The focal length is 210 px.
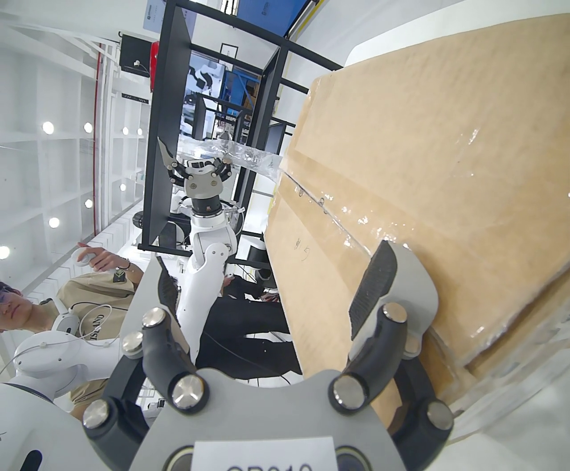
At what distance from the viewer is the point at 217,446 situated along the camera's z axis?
55 mm

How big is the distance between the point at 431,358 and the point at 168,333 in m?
0.098

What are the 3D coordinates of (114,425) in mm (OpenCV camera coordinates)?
(-51, 57, 62)

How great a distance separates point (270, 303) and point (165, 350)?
930 millimetres

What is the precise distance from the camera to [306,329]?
6.69 inches

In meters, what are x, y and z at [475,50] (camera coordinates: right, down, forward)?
(0.082, -0.078, 0.078)

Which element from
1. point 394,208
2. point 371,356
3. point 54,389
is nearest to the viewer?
point 371,356

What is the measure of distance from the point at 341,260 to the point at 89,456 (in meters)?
0.506

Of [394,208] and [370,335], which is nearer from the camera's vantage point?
[370,335]

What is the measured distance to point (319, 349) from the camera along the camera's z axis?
14.6 centimetres

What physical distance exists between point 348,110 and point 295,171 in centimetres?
9.1

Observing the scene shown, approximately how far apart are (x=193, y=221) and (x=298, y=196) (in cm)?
31.3

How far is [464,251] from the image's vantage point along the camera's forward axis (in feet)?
0.256

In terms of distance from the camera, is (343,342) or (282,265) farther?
(282,265)

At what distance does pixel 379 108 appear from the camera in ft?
0.425

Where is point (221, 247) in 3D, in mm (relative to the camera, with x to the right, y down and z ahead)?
(-127, 26, 474)

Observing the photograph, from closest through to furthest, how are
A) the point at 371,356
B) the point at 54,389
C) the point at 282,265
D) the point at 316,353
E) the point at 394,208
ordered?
the point at 371,356 < the point at 394,208 < the point at 316,353 < the point at 282,265 < the point at 54,389

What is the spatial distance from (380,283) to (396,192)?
0.056 metres

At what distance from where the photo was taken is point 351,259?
0.136 m

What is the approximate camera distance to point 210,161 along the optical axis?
16.48 inches

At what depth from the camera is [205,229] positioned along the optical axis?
1.498 feet

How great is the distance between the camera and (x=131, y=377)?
2.75 inches

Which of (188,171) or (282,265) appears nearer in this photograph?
(282,265)
